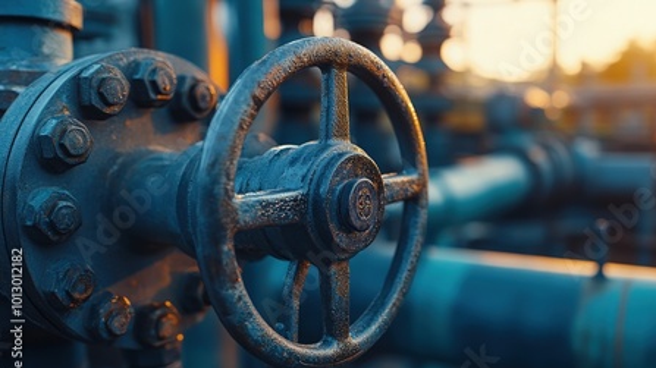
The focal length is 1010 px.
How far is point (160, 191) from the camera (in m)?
1.003
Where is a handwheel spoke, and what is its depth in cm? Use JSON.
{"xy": [335, 299], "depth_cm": 96.7}
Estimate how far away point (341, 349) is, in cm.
95.3
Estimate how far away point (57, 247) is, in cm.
96.1
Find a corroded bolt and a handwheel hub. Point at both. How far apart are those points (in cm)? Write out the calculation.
Corroded bolt: pixel (52, 214), depth ≈ 93.7 cm
Handwheel hub: pixel (345, 204), depth ≈ 89.9 cm
Difference across the image ≈ 27.4 cm
Depth difference = 93.7 − 89.9 = 3.8 cm
Total distance = √(difference across the image² + depth difference²) = √(27.4² + 3.8²) = 27.7 cm
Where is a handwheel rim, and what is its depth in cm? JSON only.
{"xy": [223, 208], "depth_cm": 83.9}
